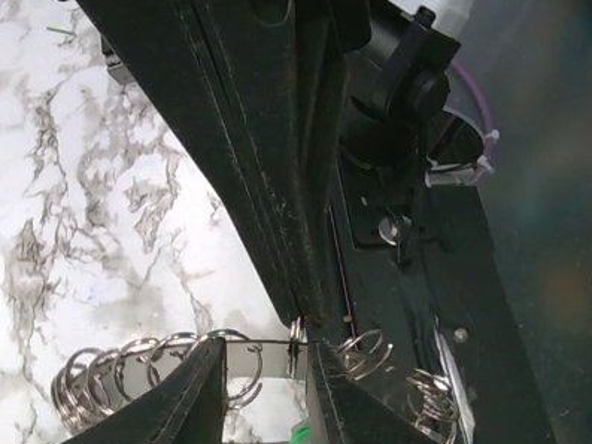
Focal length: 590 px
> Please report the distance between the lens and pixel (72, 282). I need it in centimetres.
43.3 cm.
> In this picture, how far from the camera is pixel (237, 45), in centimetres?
11.9 cm.
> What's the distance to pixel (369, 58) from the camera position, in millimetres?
407 mm.
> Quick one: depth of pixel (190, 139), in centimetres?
12.9 cm.
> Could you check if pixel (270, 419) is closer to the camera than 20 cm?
No.
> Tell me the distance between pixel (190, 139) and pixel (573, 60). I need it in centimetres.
59.6 cm.
